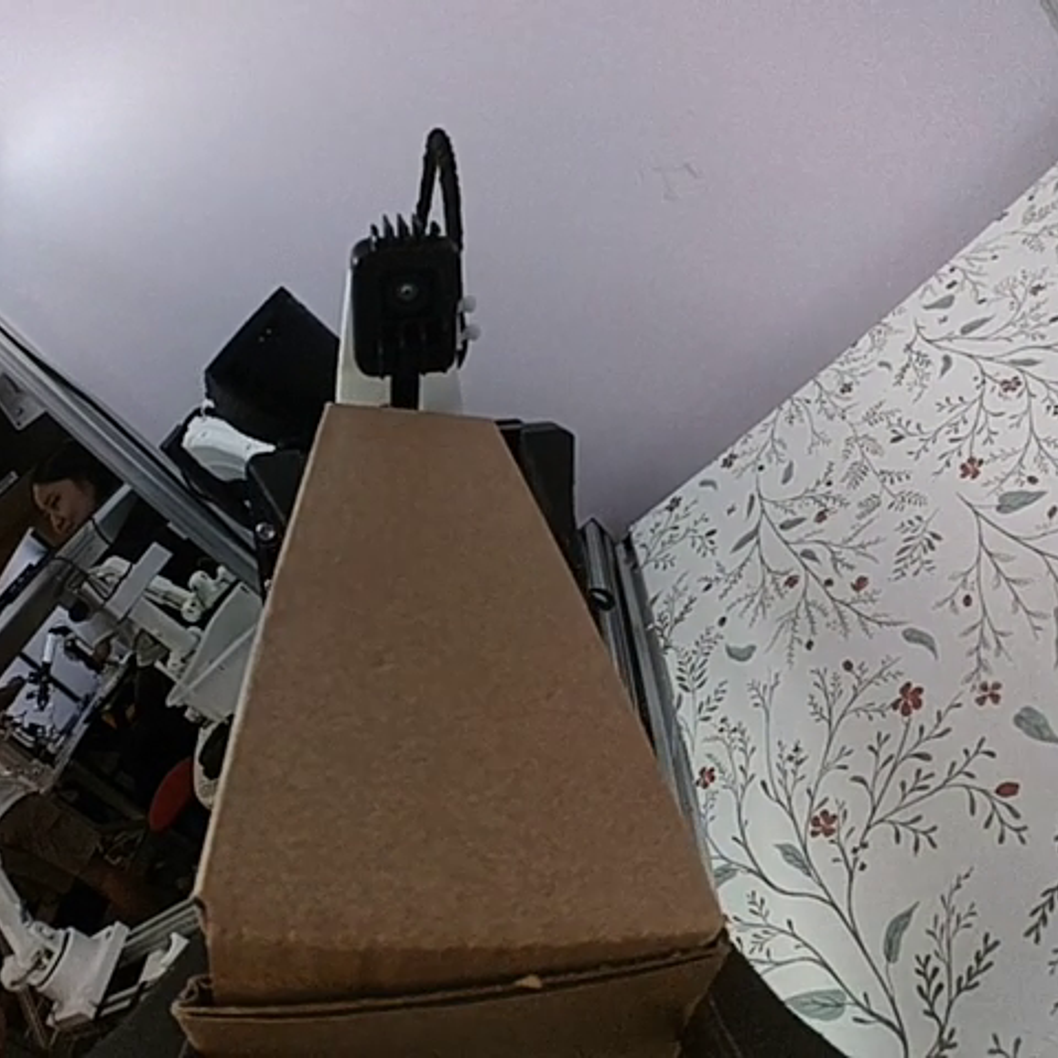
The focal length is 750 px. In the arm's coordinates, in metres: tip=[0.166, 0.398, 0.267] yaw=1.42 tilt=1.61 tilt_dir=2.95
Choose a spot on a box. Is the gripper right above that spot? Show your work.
Box: pixel (452, 865)
Where the gripper would land: (452, 911)
Error right in the image: about 0.020 m
Error up in the image: about -0.017 m (measured in the arm's xy plane; from this camera angle, the point appears above the landing spot)
Image right, in the arm's axes = (cos(yaw), sin(yaw)) = (cos(1.42), sin(1.42)) = (0.150, 0.989)
Image up, in the arm's axes = (-sin(yaw), cos(yaw)) = (-0.989, 0.150)
Move = error right * image right + error up * image up = 0.020 * (0.150, 0.989) + (-0.017) * (-0.989, 0.150) = (0.020, 0.017) m
Target = tip + move = (0.166, 0.398) + (0.020, 0.017) = (0.186, 0.415) m
Distance to move = sqrt(0.020^2 + 0.017^2) = 0.026 m
Lined up (within 0.02 m)? 0.026 >= 0.02, so no
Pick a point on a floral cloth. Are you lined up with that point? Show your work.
Floral cloth: pixel (898, 585)
Where the gripper would land: (452, 911)
Error right in the image: about 0.123 m
Error up in the image: about 0.275 m
Image right, in the arm's axes = (cos(yaw), sin(yaw)) = (cos(1.42), sin(1.42)) = (0.150, 0.989)
Image up, in the arm's axes = (-sin(yaw), cos(yaw)) = (-0.989, 0.150)
Move = error right * image right + error up * image up = 0.123 * (0.150, 0.989) + 0.275 * (-0.989, 0.150) = (-0.254, 0.163) m
Target = tip + move = (0.166, 0.398) + (-0.254, 0.163) = (-0.088, 0.561) m
Distance to move = sqrt((-0.254)^2 + 0.163^2) = 0.302 m
Lined up (within 0.02 m)? 0.302 >= 0.02, so no
